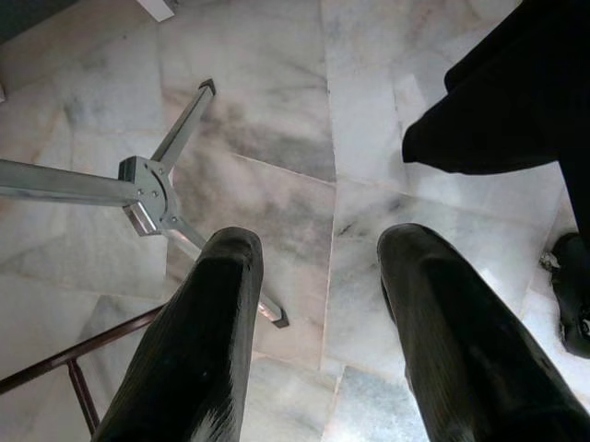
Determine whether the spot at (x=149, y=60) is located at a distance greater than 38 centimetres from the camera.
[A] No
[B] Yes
[B] Yes
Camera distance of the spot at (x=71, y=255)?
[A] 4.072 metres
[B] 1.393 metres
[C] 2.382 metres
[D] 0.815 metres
[D] 0.815 metres
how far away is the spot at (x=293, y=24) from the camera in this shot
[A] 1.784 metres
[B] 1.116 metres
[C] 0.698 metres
[C] 0.698 metres
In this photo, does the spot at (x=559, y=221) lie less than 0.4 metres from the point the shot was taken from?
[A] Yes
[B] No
[B] No
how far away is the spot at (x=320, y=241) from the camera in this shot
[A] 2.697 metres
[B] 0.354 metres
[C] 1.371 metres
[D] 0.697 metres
[D] 0.697 metres
